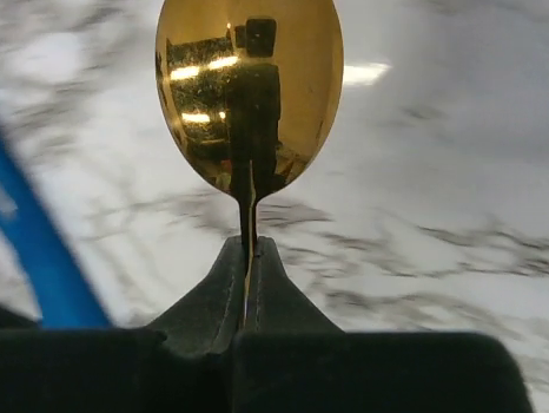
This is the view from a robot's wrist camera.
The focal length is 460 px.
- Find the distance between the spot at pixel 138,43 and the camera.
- About 19.7 centimeters
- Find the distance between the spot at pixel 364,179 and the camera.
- About 17.9 centimeters
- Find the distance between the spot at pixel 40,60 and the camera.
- About 24.1 centimeters
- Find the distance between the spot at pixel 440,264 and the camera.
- About 18.4 centimeters
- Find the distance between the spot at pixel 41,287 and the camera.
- About 39.4 centimeters
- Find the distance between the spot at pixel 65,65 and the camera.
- About 23.3 centimeters
